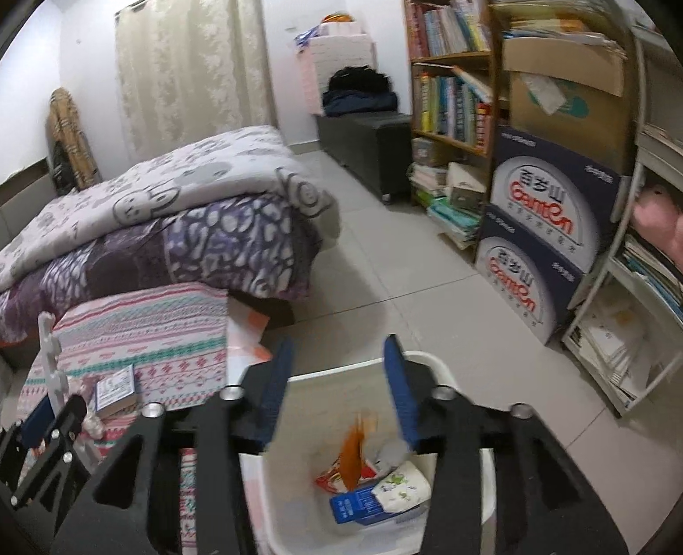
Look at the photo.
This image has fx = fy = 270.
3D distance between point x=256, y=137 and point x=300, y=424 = 1.13 meters
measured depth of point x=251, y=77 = 1.75 meters
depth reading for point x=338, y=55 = 1.43 meters
